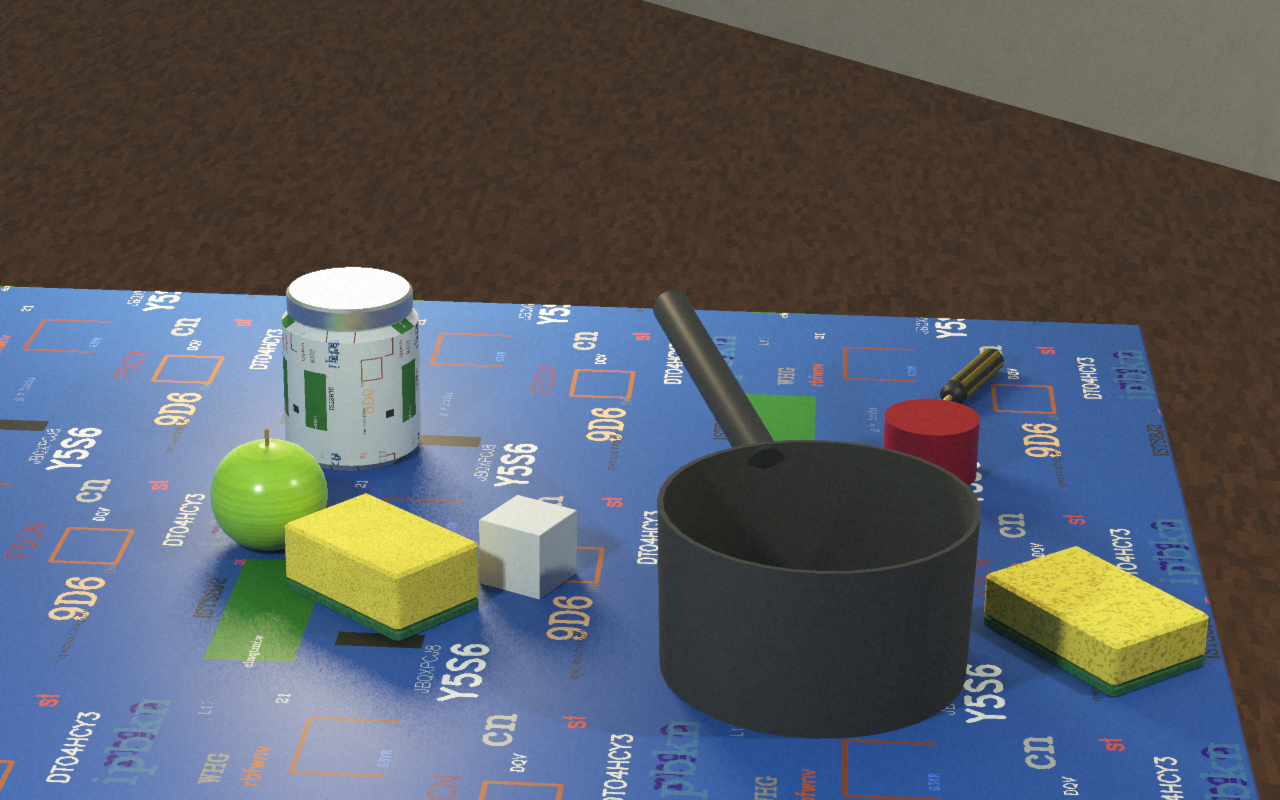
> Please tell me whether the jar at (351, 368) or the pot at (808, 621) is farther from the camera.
The jar, I'd say.
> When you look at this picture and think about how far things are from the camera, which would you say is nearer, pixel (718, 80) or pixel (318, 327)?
Pixel (318, 327) is in front.
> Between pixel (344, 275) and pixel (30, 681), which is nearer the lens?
Pixel (30, 681), it seems.
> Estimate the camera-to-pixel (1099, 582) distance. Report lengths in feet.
The camera is 5.4 ft from pixel (1099, 582).
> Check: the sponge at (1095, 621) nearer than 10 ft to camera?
Yes.
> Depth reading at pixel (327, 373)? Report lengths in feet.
It's about 6.0 ft away.
